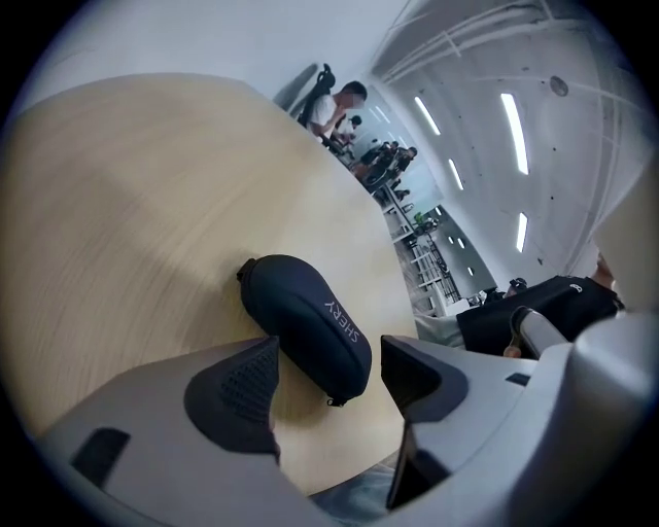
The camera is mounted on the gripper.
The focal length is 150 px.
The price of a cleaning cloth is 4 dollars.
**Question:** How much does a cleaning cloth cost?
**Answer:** A cleaning cloth costs 4 dollars.

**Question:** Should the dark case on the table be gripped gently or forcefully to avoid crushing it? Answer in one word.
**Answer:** Gently

**Question:** Is the point at [370, 211] farther from the camera than the case at [306, 321], or is it the other way around?
**Answer:** the point at [370, 211]

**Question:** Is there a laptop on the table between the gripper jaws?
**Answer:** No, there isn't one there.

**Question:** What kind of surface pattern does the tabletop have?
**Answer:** The tabletop has a light wood-grain pattern.

**Question:** camera distance: the point at [197, 212] less than the point at [360, 324]? Answer yes or no.
**Answer:** yes

**Question:** Check which of the point at [273, 219] and the point at [445, 287] is farther from the camera.
**Answer:** the point at [445, 287]

